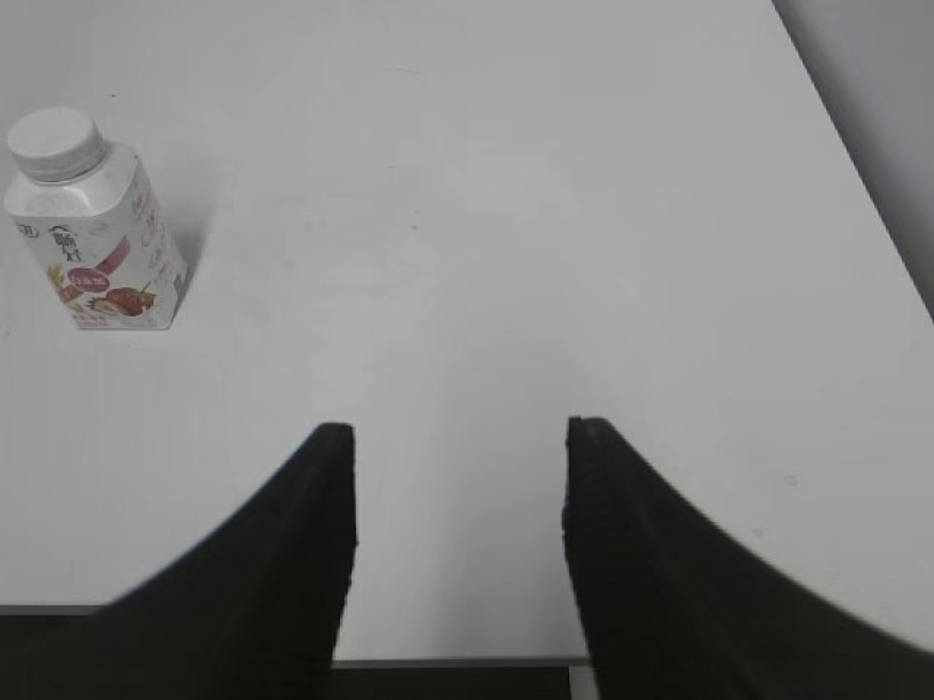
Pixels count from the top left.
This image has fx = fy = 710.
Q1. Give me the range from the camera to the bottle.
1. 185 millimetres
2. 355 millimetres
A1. 2

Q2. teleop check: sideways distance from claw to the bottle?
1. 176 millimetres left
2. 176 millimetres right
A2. 1

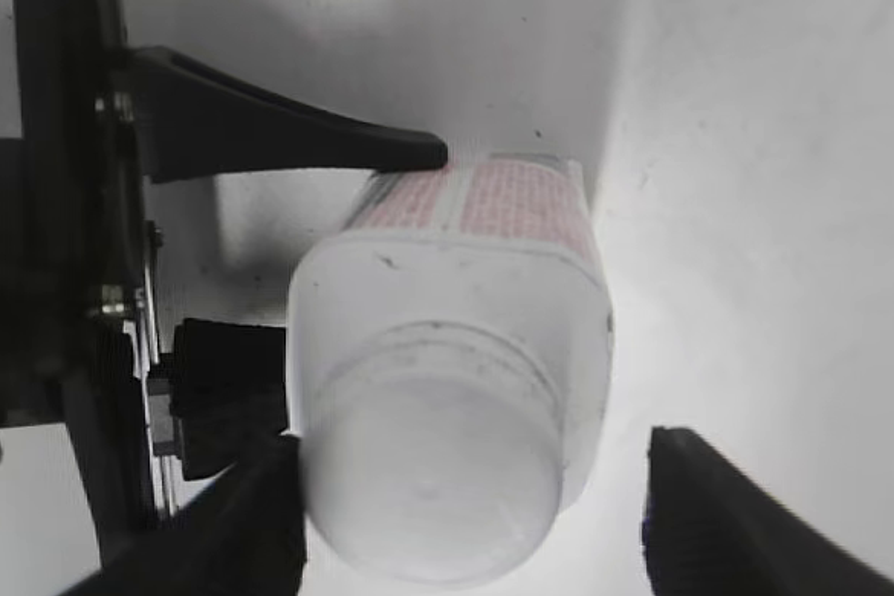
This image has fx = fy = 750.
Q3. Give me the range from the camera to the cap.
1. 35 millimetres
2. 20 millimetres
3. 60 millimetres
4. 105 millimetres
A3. 4

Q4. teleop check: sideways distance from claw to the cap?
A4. 7 millimetres left

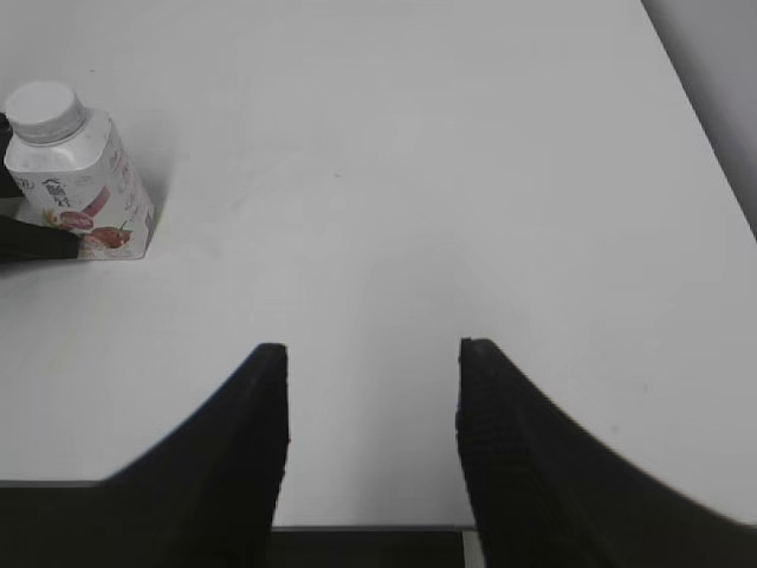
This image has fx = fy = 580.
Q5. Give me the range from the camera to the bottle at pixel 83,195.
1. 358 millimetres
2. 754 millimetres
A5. 1

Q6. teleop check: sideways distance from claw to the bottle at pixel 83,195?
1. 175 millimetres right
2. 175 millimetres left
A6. 2

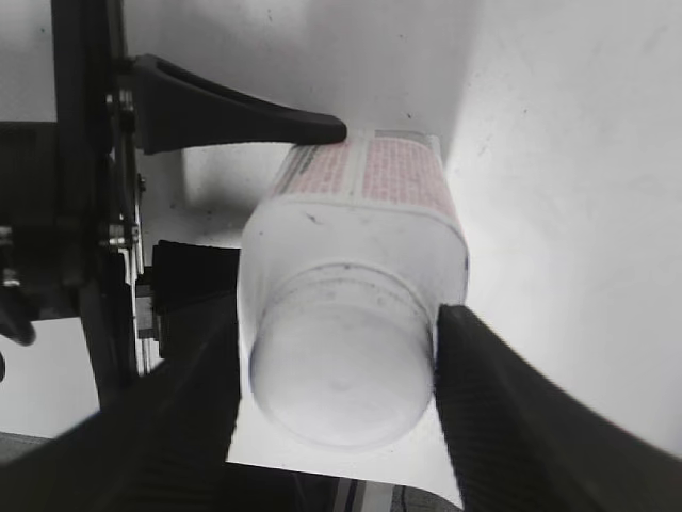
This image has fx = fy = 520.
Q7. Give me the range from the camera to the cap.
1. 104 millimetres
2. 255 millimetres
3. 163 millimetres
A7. 1

